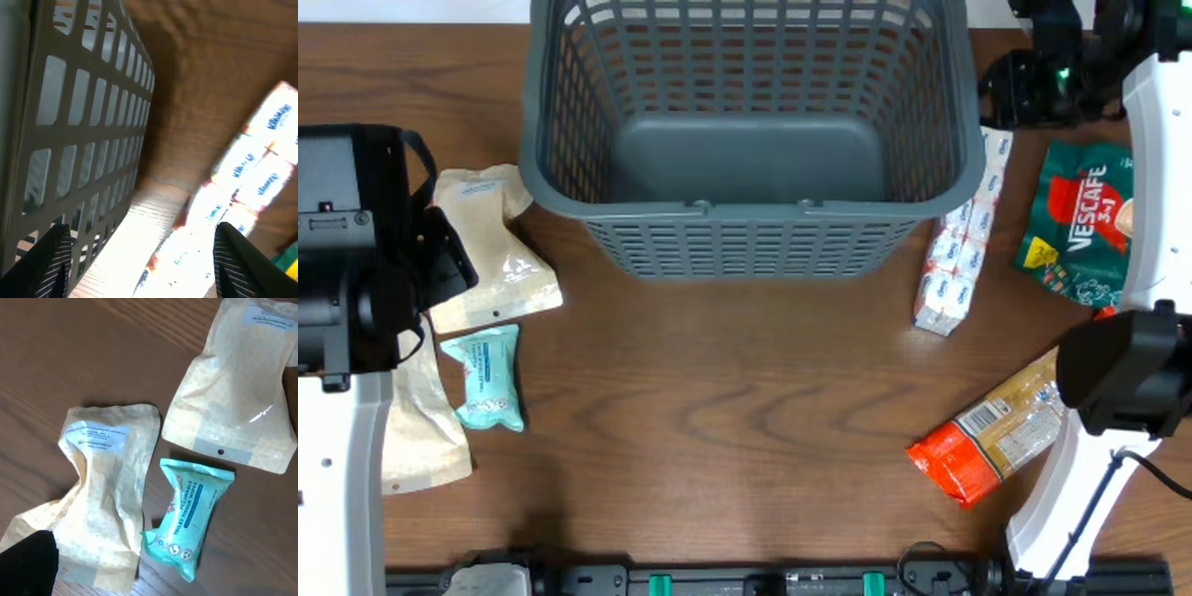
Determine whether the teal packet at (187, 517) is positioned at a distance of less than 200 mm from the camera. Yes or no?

No.

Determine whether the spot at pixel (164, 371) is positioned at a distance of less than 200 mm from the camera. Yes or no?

No.

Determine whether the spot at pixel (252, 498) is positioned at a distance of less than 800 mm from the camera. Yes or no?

Yes.

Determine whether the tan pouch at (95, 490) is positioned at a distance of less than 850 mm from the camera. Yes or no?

Yes.

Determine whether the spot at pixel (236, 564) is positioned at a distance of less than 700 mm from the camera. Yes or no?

Yes.

